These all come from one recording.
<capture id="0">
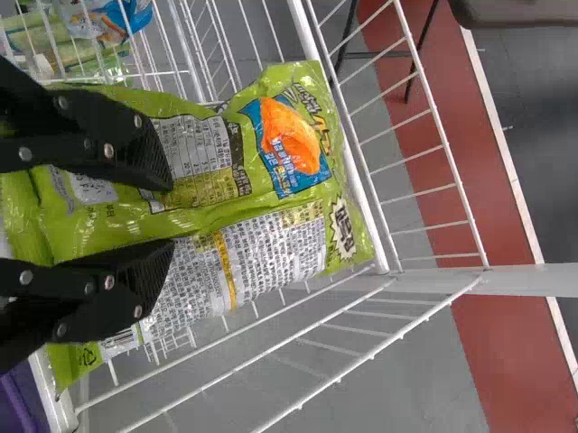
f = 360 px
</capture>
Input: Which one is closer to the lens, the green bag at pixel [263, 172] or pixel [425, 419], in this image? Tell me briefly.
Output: The green bag at pixel [263, 172] sits closer.
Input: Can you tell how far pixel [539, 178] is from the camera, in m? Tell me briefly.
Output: Depth: 2.33 metres.
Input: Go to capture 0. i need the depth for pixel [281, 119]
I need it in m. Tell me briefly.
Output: 0.22 metres.
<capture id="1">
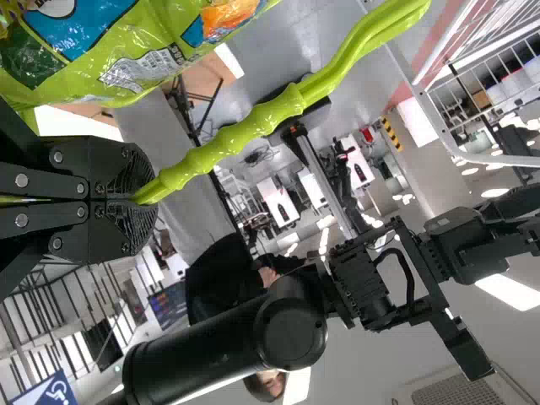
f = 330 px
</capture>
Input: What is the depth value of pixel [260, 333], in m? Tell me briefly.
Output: Pixel [260, 333] sits about 0.32 metres away.
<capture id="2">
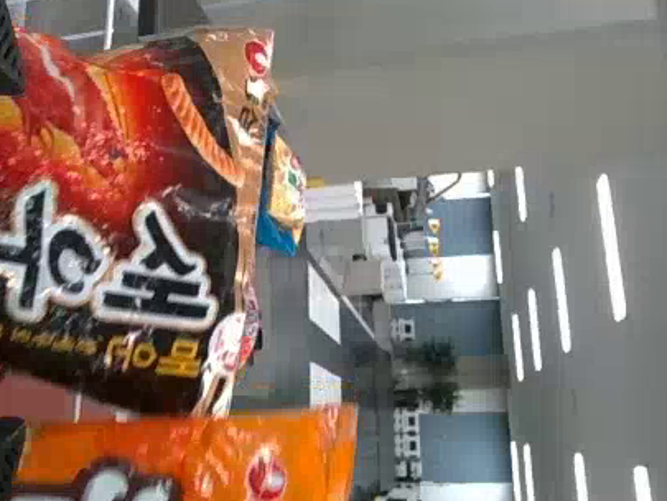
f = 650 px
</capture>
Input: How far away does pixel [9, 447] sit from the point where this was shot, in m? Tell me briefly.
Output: Pixel [9, 447] sits about 0.14 metres away.
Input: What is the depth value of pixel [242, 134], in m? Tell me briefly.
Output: It's about 0.26 metres away.
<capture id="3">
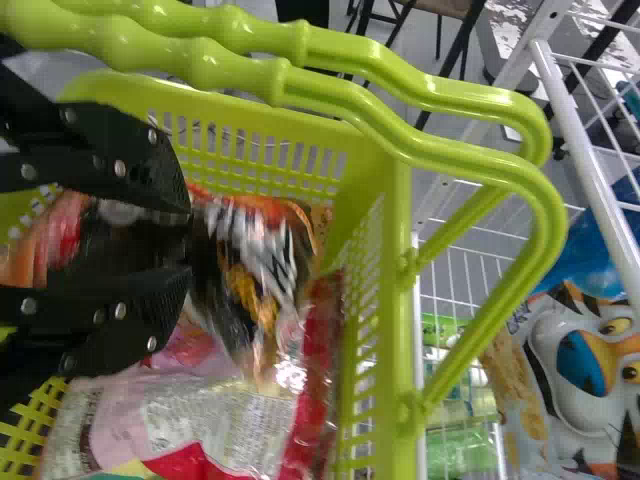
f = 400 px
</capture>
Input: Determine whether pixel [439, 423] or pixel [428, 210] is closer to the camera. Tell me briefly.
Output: Pixel [428, 210] is closer.
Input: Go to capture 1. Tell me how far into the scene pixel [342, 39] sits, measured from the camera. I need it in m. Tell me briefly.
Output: Pixel [342, 39] sits about 2.37 metres away.
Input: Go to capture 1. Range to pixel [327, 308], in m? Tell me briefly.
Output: 0.36 metres, roughly.
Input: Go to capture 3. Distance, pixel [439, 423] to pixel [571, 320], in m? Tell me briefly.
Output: Estimated: 0.34 metres.
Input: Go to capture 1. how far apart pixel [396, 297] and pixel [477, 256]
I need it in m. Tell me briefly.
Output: Roughly 4.62 metres.
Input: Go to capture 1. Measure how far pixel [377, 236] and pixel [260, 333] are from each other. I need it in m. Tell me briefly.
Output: Around 0.15 metres, point to point.
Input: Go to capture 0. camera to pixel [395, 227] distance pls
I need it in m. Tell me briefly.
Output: Maybe 1.66 metres.
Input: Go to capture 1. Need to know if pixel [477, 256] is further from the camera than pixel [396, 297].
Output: Nope.
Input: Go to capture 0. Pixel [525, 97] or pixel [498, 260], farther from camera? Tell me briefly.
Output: Pixel [525, 97] is the farther one.
